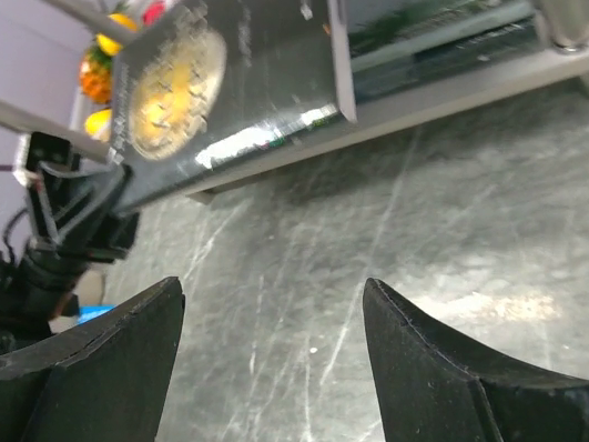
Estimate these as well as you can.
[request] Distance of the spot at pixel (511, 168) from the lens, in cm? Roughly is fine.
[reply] 33
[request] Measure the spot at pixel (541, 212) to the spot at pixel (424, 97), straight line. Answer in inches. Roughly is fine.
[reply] 5
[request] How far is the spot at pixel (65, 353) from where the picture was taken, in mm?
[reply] 81
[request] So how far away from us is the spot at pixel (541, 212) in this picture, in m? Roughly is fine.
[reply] 0.30
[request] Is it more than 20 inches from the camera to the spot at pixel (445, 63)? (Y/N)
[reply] N
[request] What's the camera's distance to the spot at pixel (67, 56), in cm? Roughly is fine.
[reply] 91
